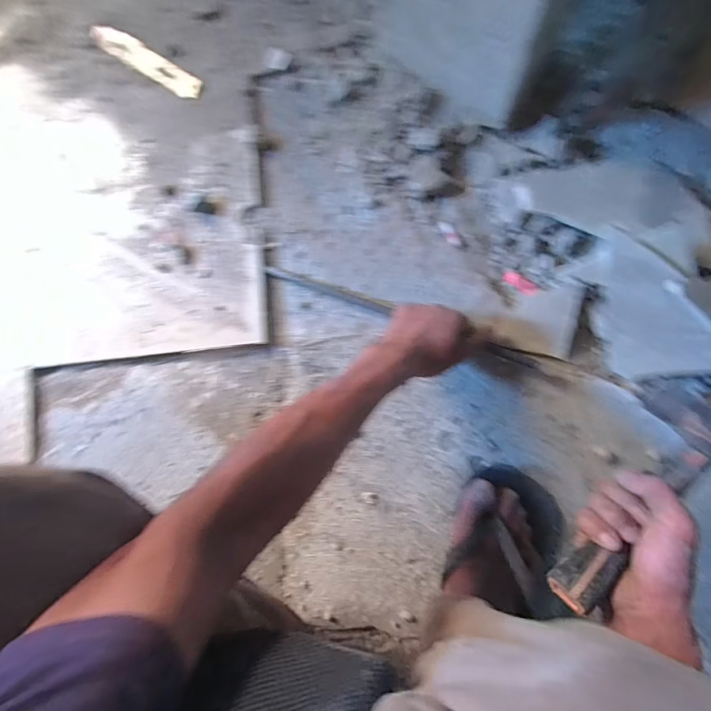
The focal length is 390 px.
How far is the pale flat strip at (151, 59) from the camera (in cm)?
59.1
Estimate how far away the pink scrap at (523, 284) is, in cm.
50.7
